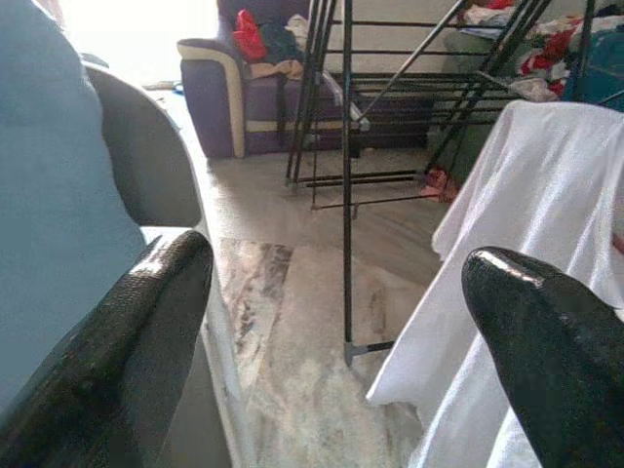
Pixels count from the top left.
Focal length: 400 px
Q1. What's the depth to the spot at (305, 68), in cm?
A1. Roughly 100.2 centimetres from the viewpoint.

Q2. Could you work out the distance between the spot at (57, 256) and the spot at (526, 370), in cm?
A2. approx 39.5 centimetres

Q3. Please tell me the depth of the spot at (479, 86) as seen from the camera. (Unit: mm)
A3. Its depth is about 1127 millimetres.

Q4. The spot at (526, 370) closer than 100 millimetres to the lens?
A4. yes

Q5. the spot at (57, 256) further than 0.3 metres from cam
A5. yes

